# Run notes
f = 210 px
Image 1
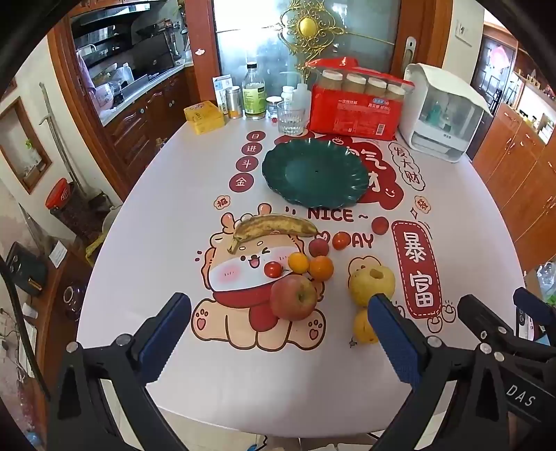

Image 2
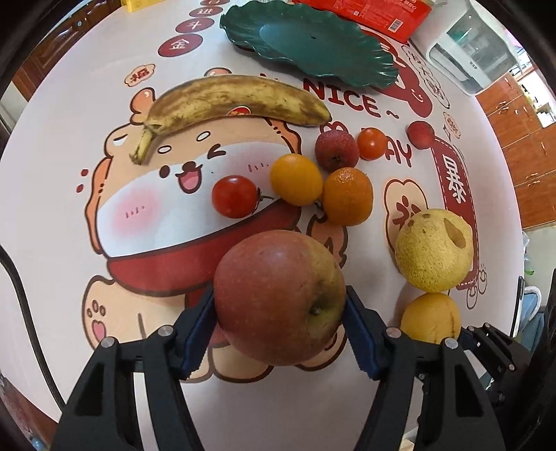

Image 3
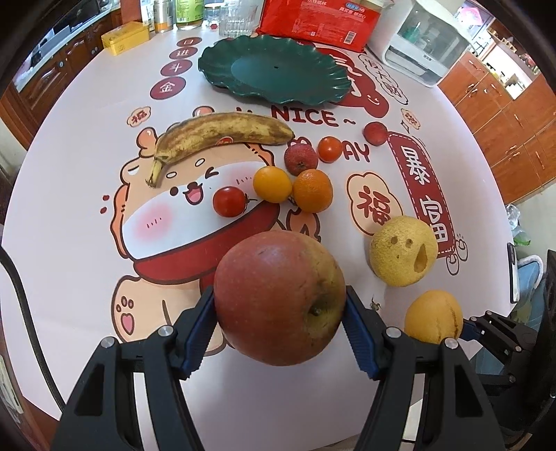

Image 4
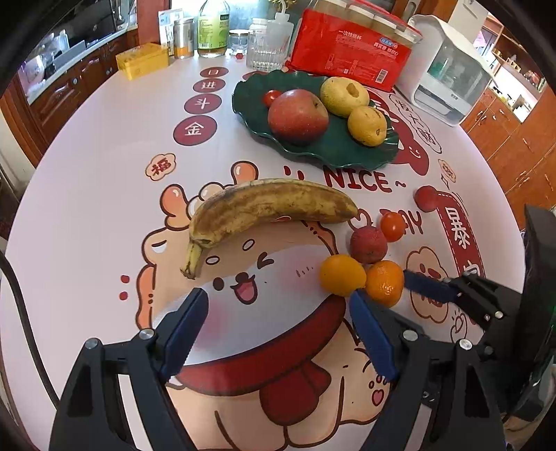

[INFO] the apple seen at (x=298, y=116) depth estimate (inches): 7.3
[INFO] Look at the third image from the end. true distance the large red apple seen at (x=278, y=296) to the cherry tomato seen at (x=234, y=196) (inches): 2.7
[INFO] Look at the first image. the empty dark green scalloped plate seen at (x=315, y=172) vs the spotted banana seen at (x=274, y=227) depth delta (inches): 4.2
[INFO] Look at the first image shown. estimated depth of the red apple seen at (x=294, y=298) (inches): 10.6
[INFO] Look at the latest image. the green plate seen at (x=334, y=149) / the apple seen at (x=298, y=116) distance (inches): 2.8
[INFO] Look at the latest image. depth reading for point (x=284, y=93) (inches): 7.5
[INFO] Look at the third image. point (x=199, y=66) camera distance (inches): 8.5
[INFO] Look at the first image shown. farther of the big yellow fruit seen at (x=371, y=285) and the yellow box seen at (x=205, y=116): yellow box
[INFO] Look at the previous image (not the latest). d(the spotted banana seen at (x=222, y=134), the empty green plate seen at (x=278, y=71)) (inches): 7.4
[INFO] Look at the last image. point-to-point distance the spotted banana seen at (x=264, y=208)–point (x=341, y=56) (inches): 16.2
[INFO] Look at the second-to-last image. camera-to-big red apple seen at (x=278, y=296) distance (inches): 3.0
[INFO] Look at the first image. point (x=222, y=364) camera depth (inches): 10.4
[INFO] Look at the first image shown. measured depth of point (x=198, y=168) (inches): 19.7
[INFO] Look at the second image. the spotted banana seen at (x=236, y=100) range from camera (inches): 5.1
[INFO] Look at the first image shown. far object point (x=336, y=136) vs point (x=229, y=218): point (x=336, y=136)
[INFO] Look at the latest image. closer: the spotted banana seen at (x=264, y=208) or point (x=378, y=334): point (x=378, y=334)
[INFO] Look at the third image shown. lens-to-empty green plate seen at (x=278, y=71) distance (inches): 10.4
